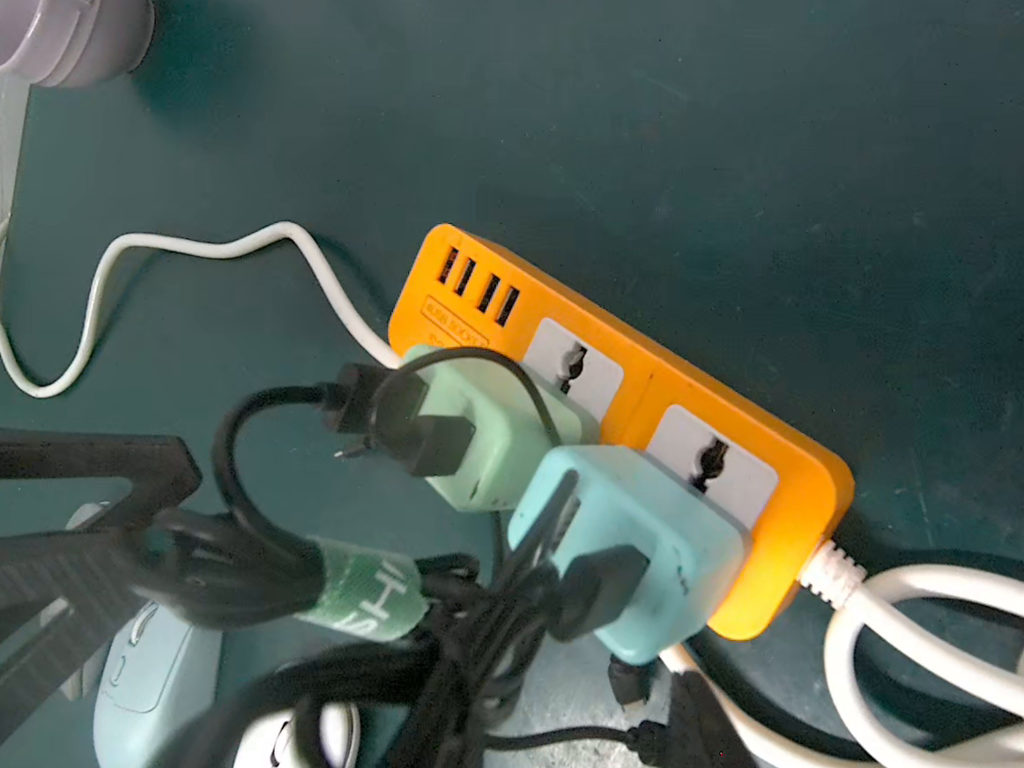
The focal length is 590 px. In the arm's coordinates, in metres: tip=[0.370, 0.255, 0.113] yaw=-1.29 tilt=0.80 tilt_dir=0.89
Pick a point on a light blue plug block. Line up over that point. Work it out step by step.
Light blue plug block: at (688, 536)
Where the gripper would land: (650, 657)
Error right in the picture ≈ 0.005 m
Error up in the picture ≈ 0.022 m
Picture right, in the arm's axes = (cos(yaw), sin(yaw)) = (cos(-1.29), sin(-1.29)) = (0.277, -0.961)
Picture up, in the arm's axes = (-sin(yaw), cos(yaw)) = (0.961, 0.277)
Move = error right × picture right + error up × picture up = 0.005 × (0.277, -0.961) + 0.022 × (0.961, 0.277) = (0.023, 0.001) m
Goal = tip + move = (0.370, 0.255) + (0.023, 0.001) = (0.393, 0.256) m
Length of the move = √(0.023² + 0.001²) = 0.023 m
Already lined up (within 0.02 m)? 0.023 ≥ 0.02, so no
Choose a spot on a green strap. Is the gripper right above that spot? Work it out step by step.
Green strap: at (366, 588)
Where the gripper would land: (650, 657)
Error right in the picture ≈ -0.044 m
Error up in the picture ≈ 0.014 m
Picture right, in the arm's axes = (cos(yaw), sin(yaw)) = (cos(-1.29), sin(-1.29)) = (0.277, -0.961)
Picture up, in the arm's axes = (-sin(yaw), cos(yaw)) = (0.961, 0.277)
Move = error right × picture right + error up × picture up = -0.044 × (0.277, -0.961) + 0.014 × (0.961, 0.277) = (0.001, 0.046) m
Goal = tip + move = (0.370, 0.255) + (0.001, 0.046) = (0.371, 0.301) m
Length of the move = √(0.001² + 0.046²) = 0.046 m
Lined up (within 0.02 m)? 0.046 ≥ 0.02, so no
